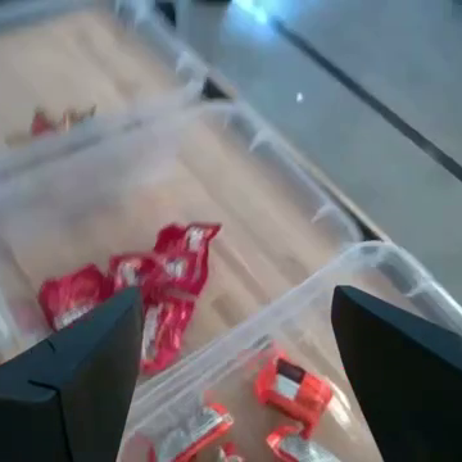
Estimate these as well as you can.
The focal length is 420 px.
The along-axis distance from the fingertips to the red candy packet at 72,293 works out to 0.255 m.
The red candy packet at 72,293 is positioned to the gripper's left.
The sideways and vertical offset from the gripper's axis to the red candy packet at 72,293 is 0.137 m to the left and 0.138 m down.
